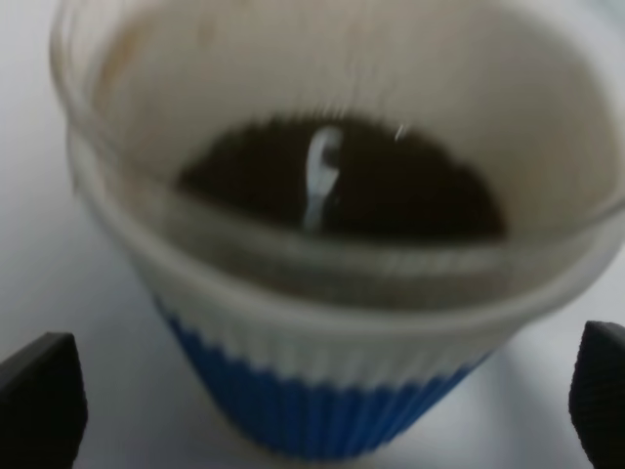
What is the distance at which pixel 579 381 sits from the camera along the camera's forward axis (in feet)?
0.392

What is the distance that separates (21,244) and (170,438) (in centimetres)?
6.8

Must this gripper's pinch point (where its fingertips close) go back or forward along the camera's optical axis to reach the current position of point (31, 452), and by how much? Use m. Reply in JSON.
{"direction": "back", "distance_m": 0.023}

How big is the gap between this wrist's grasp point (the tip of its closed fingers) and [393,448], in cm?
3.0

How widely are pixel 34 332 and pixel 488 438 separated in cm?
11.1

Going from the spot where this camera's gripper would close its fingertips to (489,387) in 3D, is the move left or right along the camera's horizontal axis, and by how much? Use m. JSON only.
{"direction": "right", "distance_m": 0.042}

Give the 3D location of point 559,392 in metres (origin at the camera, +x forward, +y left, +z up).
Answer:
(0.154, -0.062, -0.040)

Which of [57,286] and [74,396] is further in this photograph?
[57,286]

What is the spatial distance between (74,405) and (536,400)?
10.8cm

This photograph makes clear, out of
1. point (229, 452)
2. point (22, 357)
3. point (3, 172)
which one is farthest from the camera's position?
point (3, 172)

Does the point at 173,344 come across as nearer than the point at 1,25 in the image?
Yes

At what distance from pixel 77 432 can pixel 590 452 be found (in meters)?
0.099

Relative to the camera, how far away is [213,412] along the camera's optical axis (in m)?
0.137

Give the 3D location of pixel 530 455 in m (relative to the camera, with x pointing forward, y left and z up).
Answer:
(0.142, -0.051, -0.052)

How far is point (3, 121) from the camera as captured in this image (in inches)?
7.39

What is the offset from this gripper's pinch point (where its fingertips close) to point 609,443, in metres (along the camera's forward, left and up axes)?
(-0.010, -0.051, -0.008)

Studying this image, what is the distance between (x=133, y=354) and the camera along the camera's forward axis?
0.143 m

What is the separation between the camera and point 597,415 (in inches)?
4.47

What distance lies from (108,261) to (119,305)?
15mm

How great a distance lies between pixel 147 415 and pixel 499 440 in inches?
3.24

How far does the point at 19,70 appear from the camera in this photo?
0.671ft

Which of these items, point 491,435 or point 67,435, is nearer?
point 67,435

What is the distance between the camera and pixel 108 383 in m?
0.138

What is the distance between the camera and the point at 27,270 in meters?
0.154

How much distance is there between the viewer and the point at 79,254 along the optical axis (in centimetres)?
16.0

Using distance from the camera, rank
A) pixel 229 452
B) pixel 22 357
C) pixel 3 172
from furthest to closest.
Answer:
1. pixel 3 172
2. pixel 229 452
3. pixel 22 357

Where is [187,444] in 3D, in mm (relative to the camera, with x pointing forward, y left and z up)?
(132, 28, -46)
